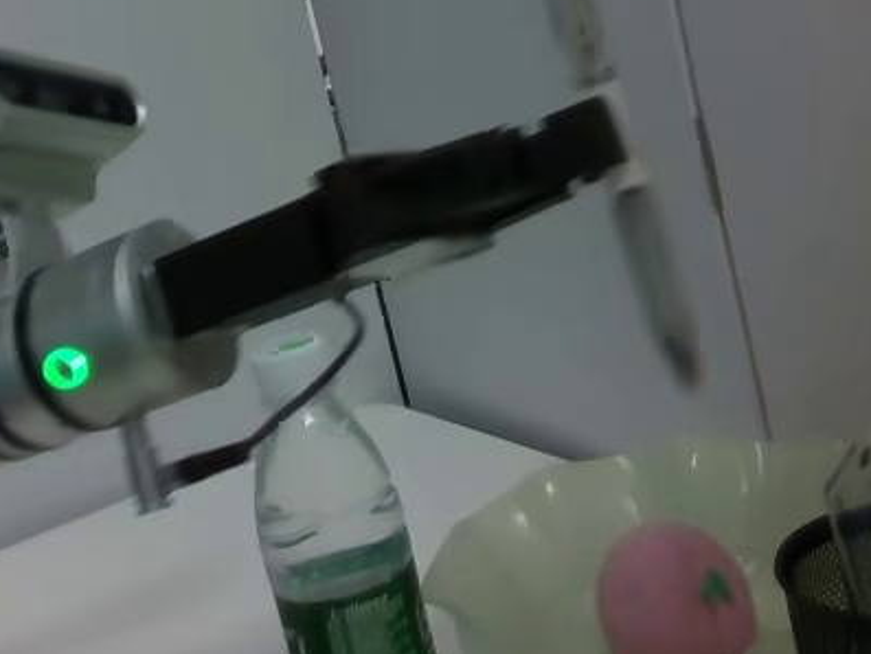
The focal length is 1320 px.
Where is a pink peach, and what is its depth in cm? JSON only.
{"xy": [668, 604], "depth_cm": 54.0}
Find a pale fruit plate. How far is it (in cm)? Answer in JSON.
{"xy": [527, 545], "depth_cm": 61.4}
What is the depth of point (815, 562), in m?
0.433
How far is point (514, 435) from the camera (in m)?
0.880
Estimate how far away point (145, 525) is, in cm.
87.1
